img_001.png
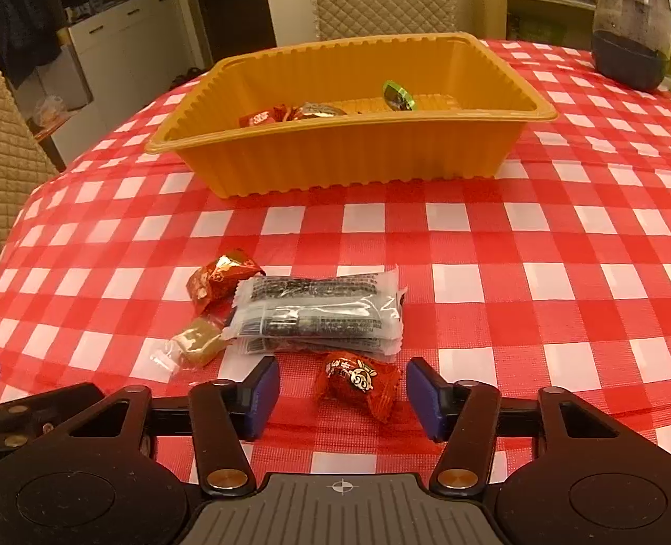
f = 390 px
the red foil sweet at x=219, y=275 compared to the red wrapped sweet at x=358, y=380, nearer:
the red wrapped sweet
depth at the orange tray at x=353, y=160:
0.257 m
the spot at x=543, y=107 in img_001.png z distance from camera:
0.213 m
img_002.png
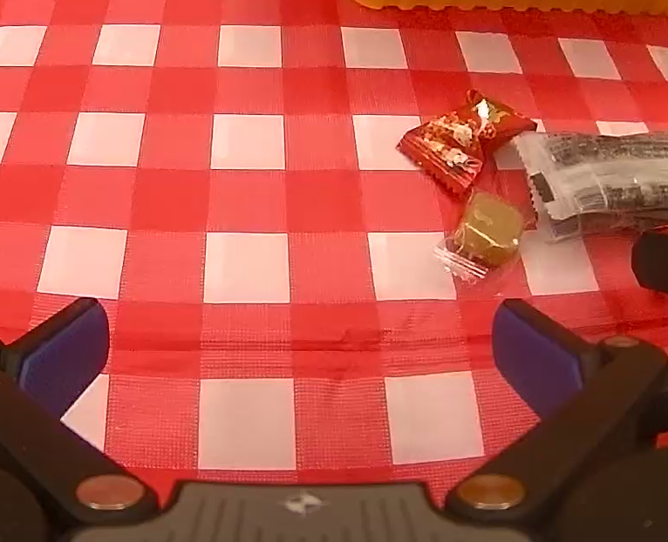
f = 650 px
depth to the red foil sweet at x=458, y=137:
0.237 m
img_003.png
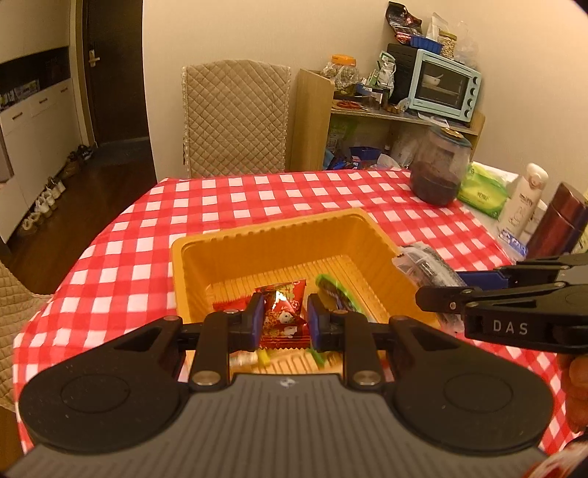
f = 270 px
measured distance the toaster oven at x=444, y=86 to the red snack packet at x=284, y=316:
1.411 m
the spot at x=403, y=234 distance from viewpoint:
0.469 m
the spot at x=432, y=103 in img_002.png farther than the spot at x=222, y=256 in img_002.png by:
0.047 m
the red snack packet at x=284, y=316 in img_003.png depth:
0.143 m
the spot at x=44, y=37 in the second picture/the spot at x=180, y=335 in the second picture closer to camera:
the spot at x=180, y=335 in the second picture
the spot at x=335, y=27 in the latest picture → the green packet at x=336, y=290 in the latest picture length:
1.278 m
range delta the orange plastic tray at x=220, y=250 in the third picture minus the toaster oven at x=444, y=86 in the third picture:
-0.704 m
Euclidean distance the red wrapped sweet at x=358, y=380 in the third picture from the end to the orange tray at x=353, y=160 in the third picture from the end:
0.153 m
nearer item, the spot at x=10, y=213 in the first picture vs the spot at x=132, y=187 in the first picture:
the spot at x=132, y=187 in the first picture
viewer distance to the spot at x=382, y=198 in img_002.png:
0.237 m
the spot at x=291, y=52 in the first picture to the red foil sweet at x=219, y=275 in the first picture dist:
0.273 m
